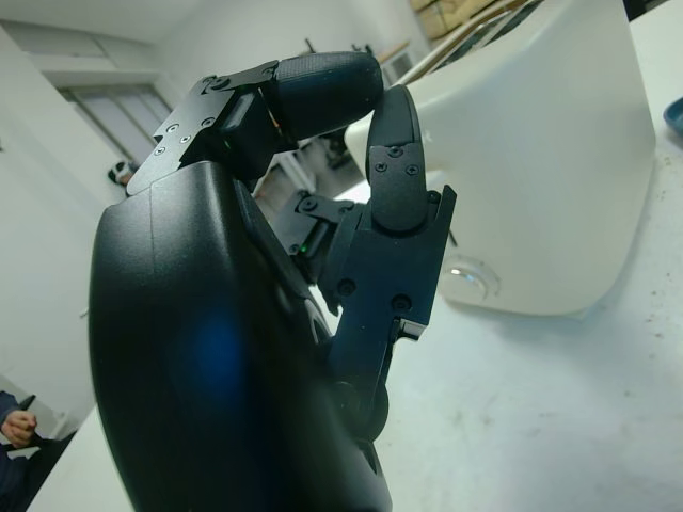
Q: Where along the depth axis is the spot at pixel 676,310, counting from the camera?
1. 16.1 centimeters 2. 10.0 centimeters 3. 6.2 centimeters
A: 1
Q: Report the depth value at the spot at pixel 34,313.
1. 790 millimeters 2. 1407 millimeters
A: 2
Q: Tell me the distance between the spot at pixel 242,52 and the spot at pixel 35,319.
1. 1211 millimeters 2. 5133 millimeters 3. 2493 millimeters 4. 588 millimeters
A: 3
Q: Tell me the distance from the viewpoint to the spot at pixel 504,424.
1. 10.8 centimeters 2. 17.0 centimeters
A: 2
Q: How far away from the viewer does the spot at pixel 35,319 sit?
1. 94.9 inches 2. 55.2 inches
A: 2
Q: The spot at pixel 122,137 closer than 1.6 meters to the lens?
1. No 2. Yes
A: 1
